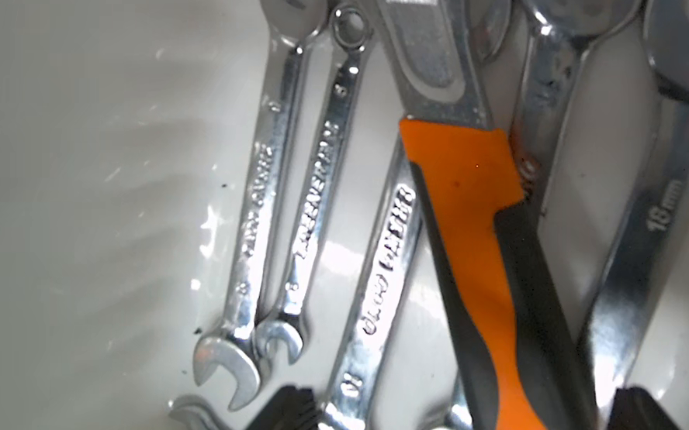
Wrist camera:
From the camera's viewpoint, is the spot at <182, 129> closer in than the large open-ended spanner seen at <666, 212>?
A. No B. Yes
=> A
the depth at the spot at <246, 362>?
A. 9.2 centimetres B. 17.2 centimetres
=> B
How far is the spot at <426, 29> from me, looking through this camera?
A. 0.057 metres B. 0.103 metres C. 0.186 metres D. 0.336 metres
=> B
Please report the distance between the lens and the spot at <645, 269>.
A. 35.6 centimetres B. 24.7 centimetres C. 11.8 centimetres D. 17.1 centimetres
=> C
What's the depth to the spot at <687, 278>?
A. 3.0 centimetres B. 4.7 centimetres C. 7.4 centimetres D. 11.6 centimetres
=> D
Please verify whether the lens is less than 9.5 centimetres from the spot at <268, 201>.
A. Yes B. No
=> B
